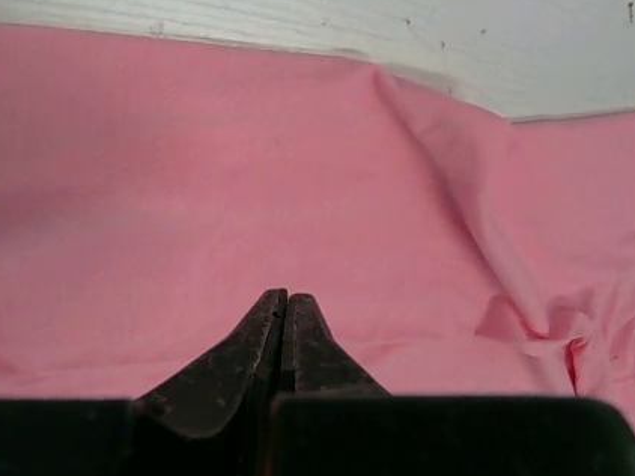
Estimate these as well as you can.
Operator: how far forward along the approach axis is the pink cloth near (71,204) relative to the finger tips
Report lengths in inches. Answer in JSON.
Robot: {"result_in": 1.6}
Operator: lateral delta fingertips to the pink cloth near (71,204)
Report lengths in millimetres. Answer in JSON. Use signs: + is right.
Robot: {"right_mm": -68}
